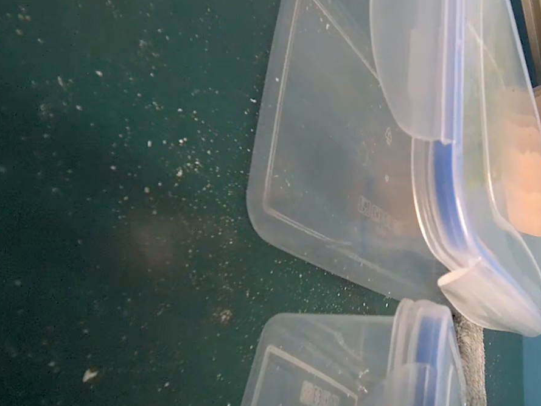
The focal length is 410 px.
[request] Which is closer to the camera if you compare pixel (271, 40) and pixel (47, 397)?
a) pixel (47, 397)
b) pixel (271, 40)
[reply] a) pixel (47, 397)
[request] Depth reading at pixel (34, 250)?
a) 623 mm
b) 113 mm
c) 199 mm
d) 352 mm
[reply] b) 113 mm
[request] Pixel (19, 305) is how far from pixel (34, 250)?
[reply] 11 mm
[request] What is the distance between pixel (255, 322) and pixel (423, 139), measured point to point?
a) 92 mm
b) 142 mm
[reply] a) 92 mm
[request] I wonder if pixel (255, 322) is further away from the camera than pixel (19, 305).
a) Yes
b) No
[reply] a) Yes
